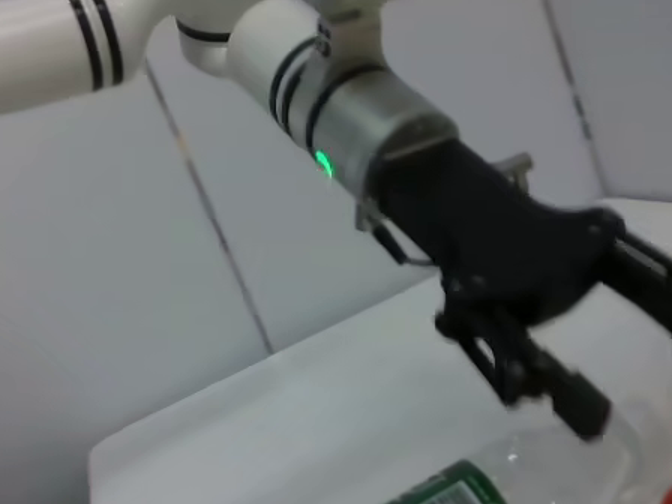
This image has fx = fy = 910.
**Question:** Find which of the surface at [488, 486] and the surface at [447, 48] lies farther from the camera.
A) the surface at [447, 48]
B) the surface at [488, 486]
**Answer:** A) the surface at [447, 48]

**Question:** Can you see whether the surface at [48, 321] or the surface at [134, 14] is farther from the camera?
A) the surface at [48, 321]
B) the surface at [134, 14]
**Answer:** A) the surface at [48, 321]

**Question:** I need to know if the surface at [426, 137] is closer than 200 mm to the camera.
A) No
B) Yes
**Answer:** A) No

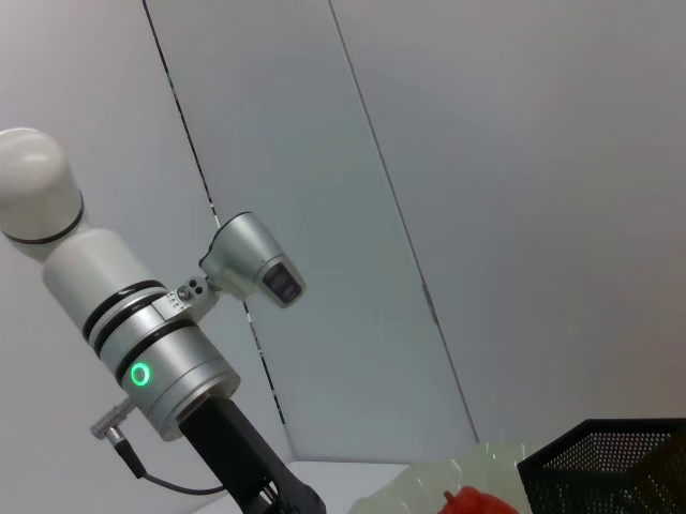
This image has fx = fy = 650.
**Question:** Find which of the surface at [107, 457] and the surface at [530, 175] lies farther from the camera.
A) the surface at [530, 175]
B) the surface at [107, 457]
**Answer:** B) the surface at [107, 457]

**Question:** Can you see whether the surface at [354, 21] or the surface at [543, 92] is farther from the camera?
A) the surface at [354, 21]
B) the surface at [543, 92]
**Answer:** A) the surface at [354, 21]

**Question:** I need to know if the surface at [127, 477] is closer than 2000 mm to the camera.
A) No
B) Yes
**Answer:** B) Yes

